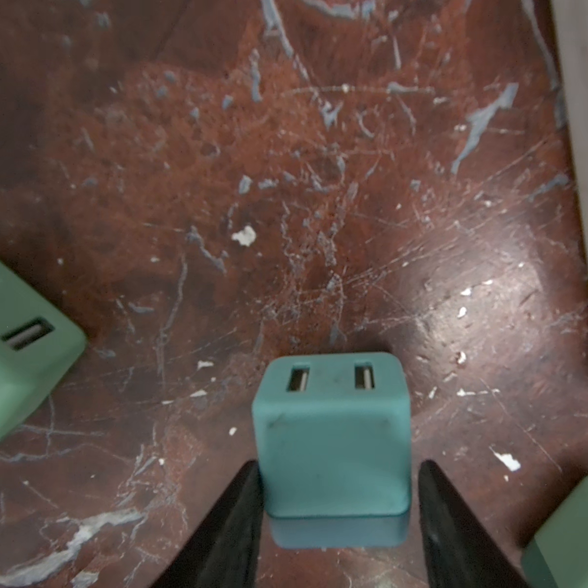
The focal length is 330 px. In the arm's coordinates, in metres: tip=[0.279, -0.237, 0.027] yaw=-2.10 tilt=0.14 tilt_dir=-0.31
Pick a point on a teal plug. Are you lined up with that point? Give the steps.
Teal plug: at (331, 432)
Going straight down, the gripper lands at: (339, 483)
Error right in the image: about -0.002 m
Error up in the image: about 0.022 m
Image right, in the arm's axes = (cos(yaw), sin(yaw)) = (cos(-2.10), sin(-2.10)) = (-0.505, -0.863)
Image up, in the arm's axes = (-sin(yaw), cos(yaw)) = (0.863, -0.505)
Move = error right * image right + error up * image up = -0.002 * (-0.505, -0.863) + 0.022 * (0.863, -0.505) = (0.020, -0.009) m
Target = tip + move = (0.279, -0.237) + (0.020, -0.009) = (0.299, -0.246) m
Length of the move = sqrt(0.020^2 + (-0.009)^2) = 0.022 m
Lined up (within 0.02 m)? 0.022 >= 0.02, so no
